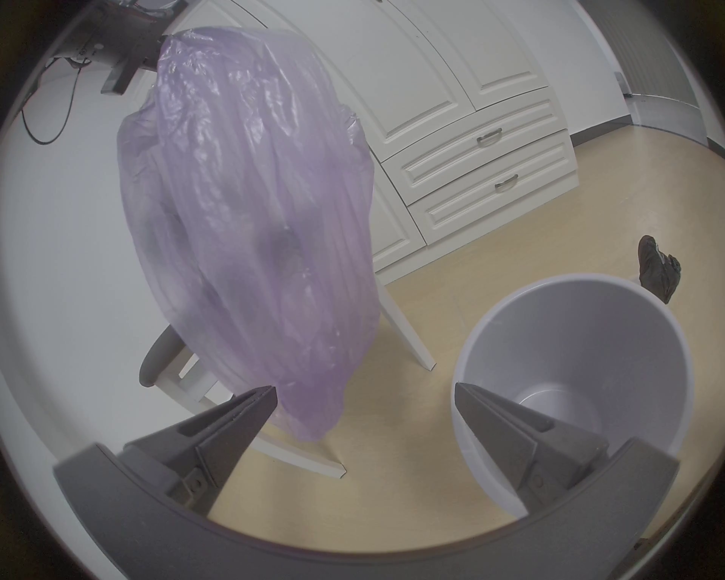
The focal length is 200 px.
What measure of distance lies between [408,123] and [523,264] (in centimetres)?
58.7

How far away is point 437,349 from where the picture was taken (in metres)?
0.481

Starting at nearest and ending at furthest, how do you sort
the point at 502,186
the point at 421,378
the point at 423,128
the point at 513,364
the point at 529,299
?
the point at 529,299 → the point at 513,364 → the point at 421,378 → the point at 423,128 → the point at 502,186

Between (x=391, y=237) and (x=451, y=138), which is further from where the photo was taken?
(x=391, y=237)

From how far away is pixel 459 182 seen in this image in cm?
61.0

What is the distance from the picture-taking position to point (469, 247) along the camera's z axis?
2.380 ft

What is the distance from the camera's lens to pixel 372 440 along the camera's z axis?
38.1cm

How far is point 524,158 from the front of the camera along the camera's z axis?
1.681ft

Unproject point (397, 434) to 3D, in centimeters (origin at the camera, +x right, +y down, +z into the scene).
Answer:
(7.6, 31.2, 36.4)

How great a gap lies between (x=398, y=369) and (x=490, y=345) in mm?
354

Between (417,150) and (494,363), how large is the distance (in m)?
0.673

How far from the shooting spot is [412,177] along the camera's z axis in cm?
62.1

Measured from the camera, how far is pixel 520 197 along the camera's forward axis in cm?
60.5

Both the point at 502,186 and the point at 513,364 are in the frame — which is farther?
the point at 502,186

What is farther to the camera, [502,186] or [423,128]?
[502,186]

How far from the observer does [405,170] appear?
1.999ft

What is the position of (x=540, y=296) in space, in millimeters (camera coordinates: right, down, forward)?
(202, 7, 174)

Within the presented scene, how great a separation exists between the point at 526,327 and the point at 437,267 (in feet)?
1.969

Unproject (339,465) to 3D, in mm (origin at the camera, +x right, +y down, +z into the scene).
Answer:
(-52, 398, 352)

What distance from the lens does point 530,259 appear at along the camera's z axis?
480 mm

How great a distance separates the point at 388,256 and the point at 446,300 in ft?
1.041

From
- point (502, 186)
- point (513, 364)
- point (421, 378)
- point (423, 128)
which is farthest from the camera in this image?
point (502, 186)

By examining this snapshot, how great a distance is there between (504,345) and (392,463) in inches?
12.94
